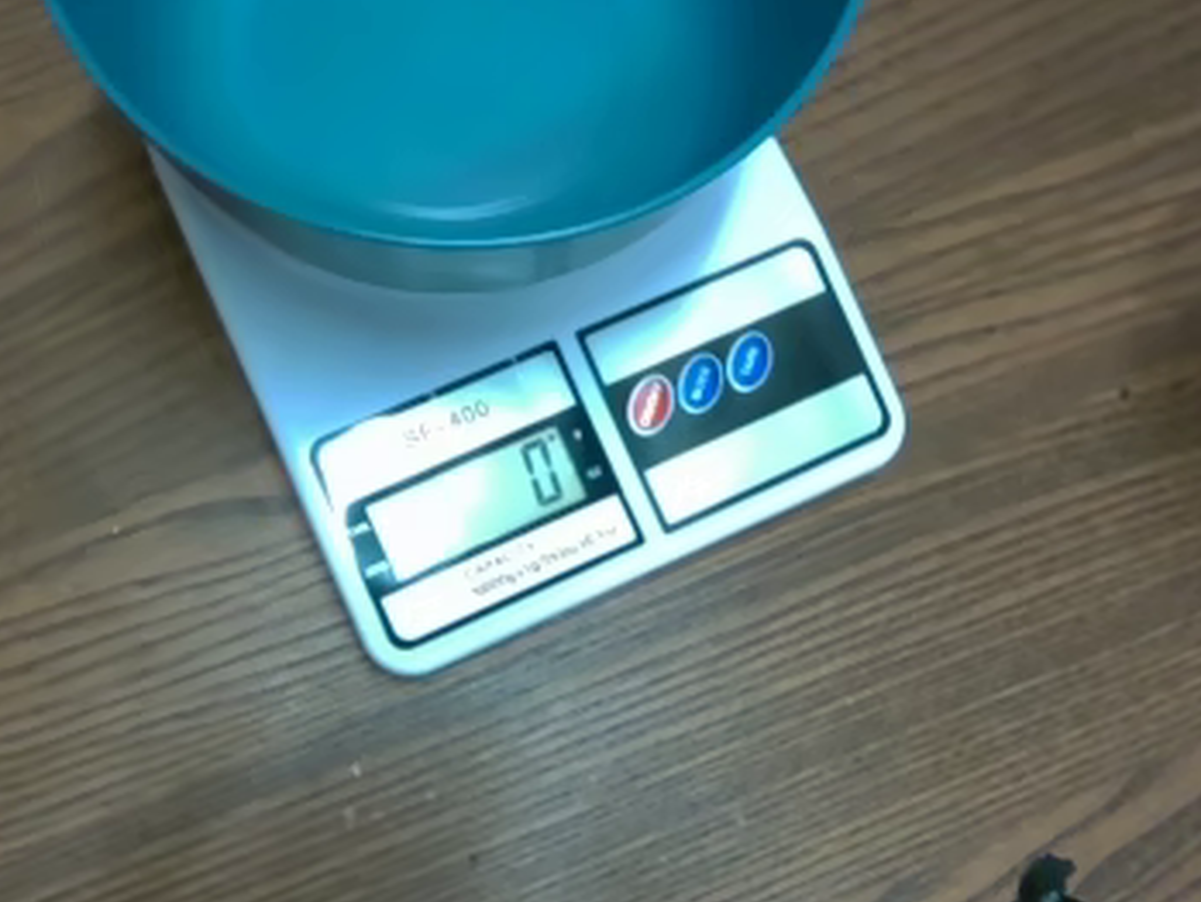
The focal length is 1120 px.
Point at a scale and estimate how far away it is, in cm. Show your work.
Position in the image: (535, 435)
Edge pixels: (270, 426), (803, 194)
Span in pixels = √((803 − 270)² + (426 − 194)²) = 581 px
Actual span ≈ 15.1 cm
Distance from the camera = focal length × actual span ÷ span in pixels = 1120 × 15.1 ÷ 581 = 29.1 cm
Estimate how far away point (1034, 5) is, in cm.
33.2
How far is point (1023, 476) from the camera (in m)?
0.30
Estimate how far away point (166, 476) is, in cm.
29.1
